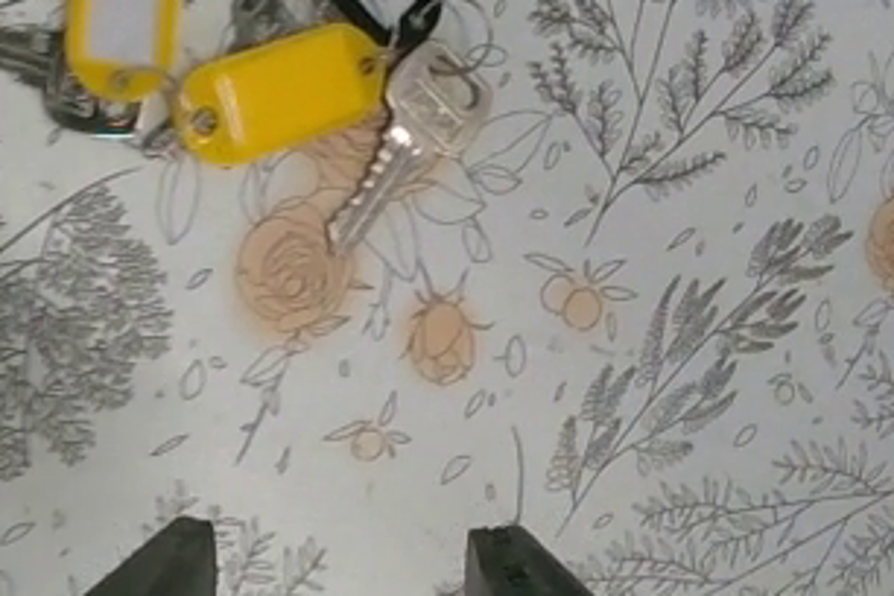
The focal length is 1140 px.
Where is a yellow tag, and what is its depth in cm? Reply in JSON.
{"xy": [305, 86], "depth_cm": 24.5}
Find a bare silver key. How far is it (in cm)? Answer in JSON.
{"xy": [433, 94], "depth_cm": 25.8}
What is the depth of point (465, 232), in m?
0.27
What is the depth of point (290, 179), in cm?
25.1
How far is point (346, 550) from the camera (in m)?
0.27
